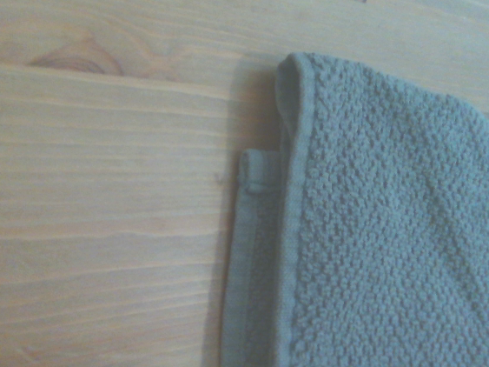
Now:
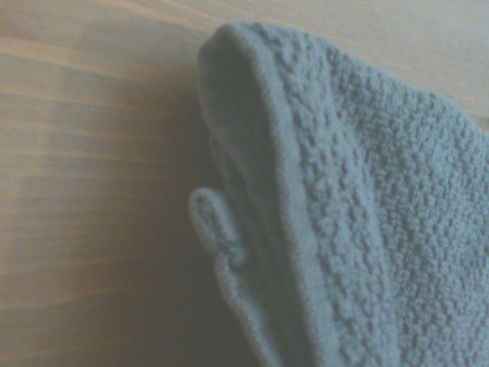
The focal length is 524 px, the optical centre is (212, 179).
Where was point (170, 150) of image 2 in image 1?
[263, 144]
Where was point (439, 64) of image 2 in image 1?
[454, 76]
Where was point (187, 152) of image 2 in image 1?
[272, 145]
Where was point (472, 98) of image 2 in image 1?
[482, 100]
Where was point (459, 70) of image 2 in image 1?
[471, 79]
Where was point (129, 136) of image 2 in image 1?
[240, 136]
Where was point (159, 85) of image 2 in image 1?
[256, 104]
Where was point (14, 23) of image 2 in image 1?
[181, 73]
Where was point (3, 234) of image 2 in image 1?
[177, 192]
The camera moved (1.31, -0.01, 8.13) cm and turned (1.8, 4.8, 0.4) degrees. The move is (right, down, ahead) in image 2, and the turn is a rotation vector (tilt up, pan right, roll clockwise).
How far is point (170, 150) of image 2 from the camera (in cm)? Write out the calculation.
Match in image 1: (263, 144)
Lens distortion: small
With the camera's turn undone = (263, 144) rotated by (-1.8, -4.8, -0.4) degrees = (219, 160)
Parallax in x = 219 - 170 = 49 px
Pixels from centre = 219 - 212 = 7 px
Depth = (focal length · move right - pixels from centre · move ahead) / parallax = (524 · 1.31 - 7 · 8.13) / 49 = (686.44 - 56.91) / 49 = 629.53 / 49 = 12.8 cm
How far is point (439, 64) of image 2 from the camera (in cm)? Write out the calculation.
Match in image 1: (454, 76)
Lens distortion: small
With the camera's turn undone = (454, 76) rotated by (-1.8, -4.8, -0.4) degrees = (401, 95)
Parallax in x = 401 - 439 = -38 px
Pixels from centre = 401 - 212 = 189 px
Depth = (focal length · move right - pixels from centre · move ahead) / parallax = (524 · 1.31 - 189 · 8.13) / (-38) = (686.44 - 1536.57) / (-38) = -850.13 / (-38) = 22.4 cm
